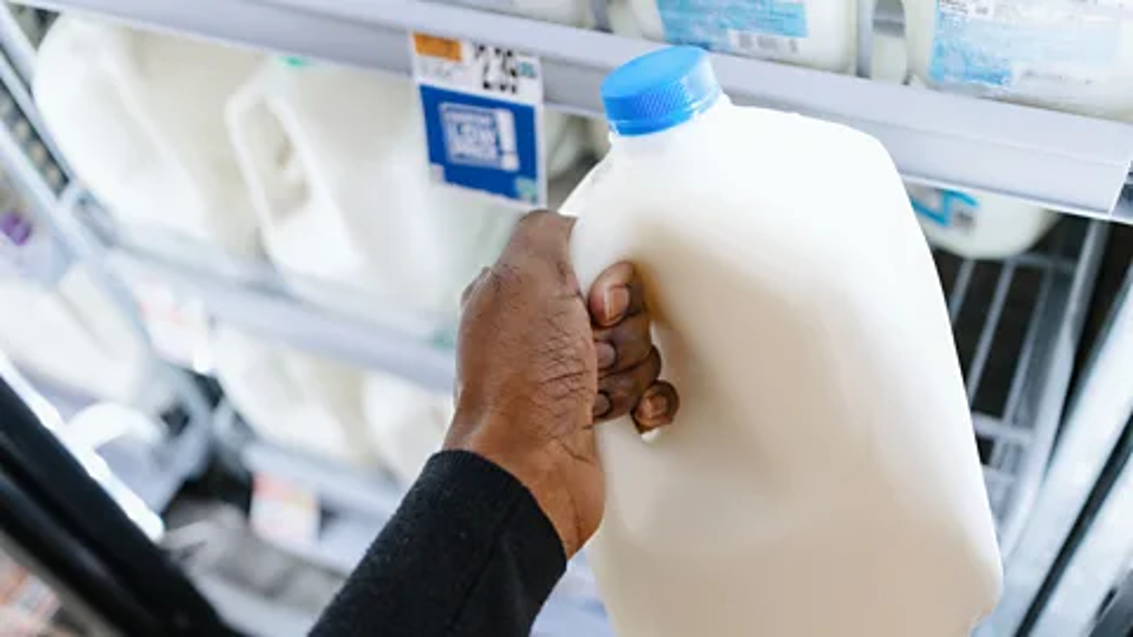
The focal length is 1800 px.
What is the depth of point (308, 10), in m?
0.741
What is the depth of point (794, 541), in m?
0.675
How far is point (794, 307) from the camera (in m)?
0.628
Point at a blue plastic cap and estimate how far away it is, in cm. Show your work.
Pixel: (659, 90)
Opposite edges: (607, 109), (711, 71)
Apparent span = √((711 - 607)² + (109 - 71)²) = 111 px
Real span ≈ 3.8 cm
Depth = focal length × real span / apparent span = 1800 × 3.8 / 111 = 61.6 cm
